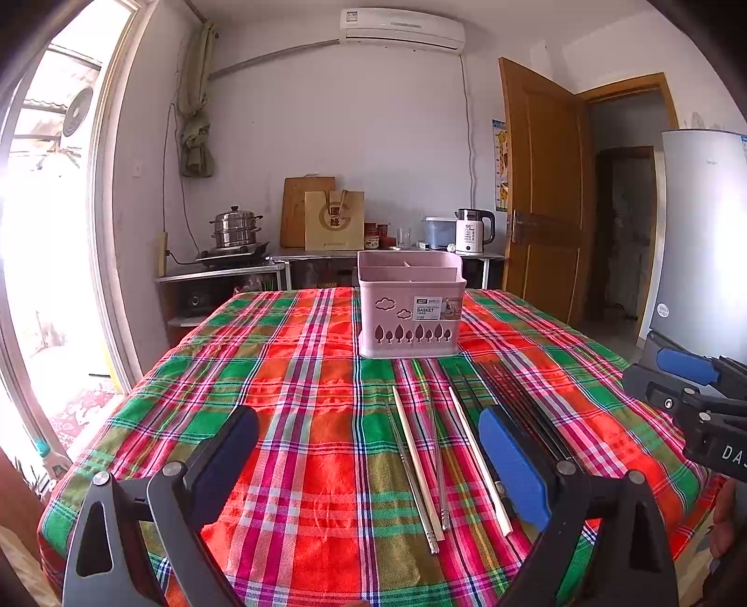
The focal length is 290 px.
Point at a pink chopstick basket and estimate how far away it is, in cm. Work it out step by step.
Position in the image: (411, 292)
Edge pixels: (361, 304), (462, 303)
Size in pixels = sqrt((462 - 361)^2 + (304 - 303)^2) = 101 px
Physical size: about 13.9 cm
Distance from the camera = focal length * physical size / size in pixels = 290 * 13.9 / 101 = 39.9 cm
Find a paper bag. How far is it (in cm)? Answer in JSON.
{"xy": [335, 218], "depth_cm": 141.5}
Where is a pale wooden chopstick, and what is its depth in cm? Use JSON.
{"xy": [400, 407], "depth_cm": 29.3}
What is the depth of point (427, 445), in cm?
24.5
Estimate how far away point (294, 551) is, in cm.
14.2
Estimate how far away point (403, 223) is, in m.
1.712
